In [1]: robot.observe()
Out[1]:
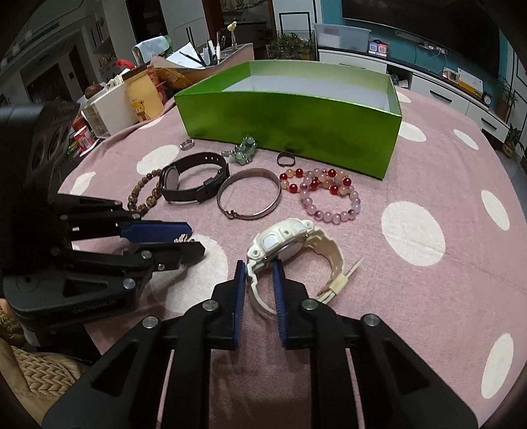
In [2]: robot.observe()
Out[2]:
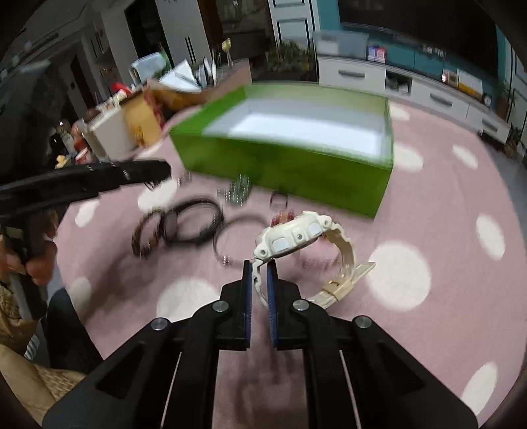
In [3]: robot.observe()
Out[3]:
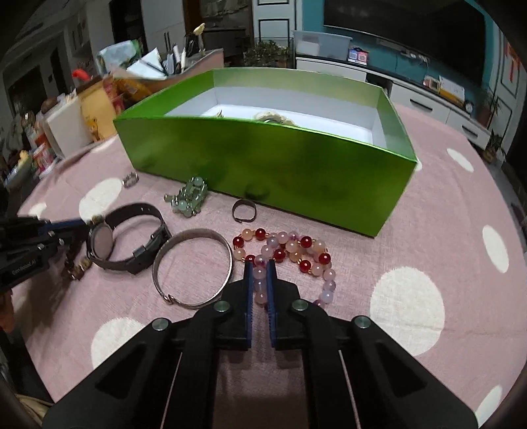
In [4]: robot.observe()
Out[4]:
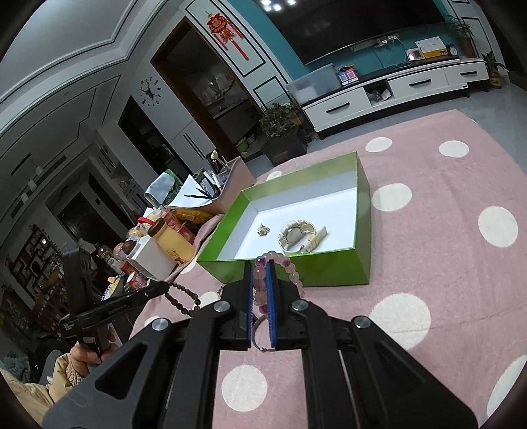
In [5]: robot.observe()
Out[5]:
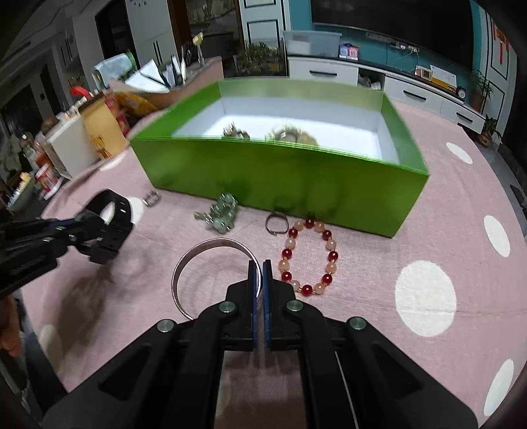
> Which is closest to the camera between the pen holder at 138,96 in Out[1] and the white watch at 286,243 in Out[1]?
the white watch
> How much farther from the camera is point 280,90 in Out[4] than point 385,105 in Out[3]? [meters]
1.693 meters
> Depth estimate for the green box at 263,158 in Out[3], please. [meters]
0.130 meters
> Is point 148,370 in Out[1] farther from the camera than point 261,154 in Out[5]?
no
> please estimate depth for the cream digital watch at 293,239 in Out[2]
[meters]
0.104 meters
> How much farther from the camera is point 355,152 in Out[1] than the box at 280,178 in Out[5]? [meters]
0.026 meters
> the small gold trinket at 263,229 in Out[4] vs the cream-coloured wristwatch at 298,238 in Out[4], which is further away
the small gold trinket
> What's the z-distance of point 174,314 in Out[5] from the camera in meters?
0.132 meters
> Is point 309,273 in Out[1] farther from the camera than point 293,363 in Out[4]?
no
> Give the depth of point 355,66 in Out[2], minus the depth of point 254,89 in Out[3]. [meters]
0.931 meters
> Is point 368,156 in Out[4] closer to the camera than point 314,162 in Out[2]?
no
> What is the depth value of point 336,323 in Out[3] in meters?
0.068 meters
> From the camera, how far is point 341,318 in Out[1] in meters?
0.073 meters
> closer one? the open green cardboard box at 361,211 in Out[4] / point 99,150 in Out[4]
the open green cardboard box at 361,211 in Out[4]
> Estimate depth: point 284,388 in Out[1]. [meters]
0.090 meters
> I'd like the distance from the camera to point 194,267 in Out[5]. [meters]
0.158 meters
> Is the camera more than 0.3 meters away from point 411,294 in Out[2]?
no
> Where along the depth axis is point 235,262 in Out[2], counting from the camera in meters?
0.188 meters
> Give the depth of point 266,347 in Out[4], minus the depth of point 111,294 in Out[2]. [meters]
0.042 meters
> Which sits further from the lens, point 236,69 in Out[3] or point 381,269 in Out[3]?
point 236,69 in Out[3]
